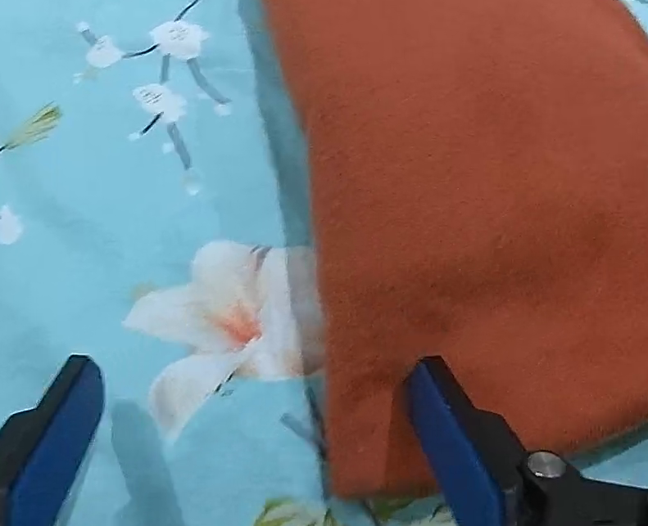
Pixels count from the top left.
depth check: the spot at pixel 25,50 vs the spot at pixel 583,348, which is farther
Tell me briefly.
The spot at pixel 25,50, it's more distant.

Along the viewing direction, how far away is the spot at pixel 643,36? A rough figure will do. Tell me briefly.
The depth is 0.23 m.

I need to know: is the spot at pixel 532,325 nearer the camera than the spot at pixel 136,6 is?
Yes

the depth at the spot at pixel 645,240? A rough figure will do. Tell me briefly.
Looks like 0.15 m.

